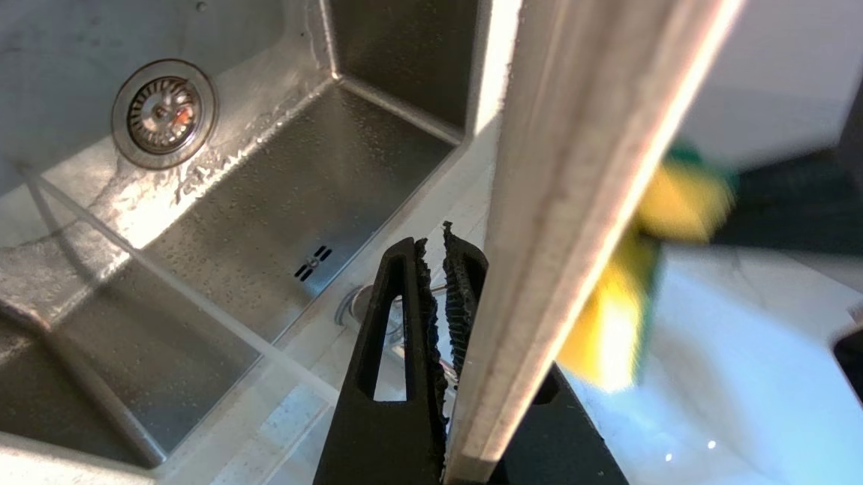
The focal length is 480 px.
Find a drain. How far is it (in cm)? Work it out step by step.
Pixel: (164, 112)
Edges: (163, 60), (163, 168)
Span in pixels = 168 − 60 = 108 px
Real span ≈ 11.3 cm
Distance from the camera = focal length × real span ÷ span in pixels = 480 × 11.3 ÷ 108 = 50.2 cm
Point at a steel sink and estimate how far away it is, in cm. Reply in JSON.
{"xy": [283, 172], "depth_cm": 60.1}
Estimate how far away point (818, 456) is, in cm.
52.2
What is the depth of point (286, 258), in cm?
55.0
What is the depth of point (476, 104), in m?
0.57
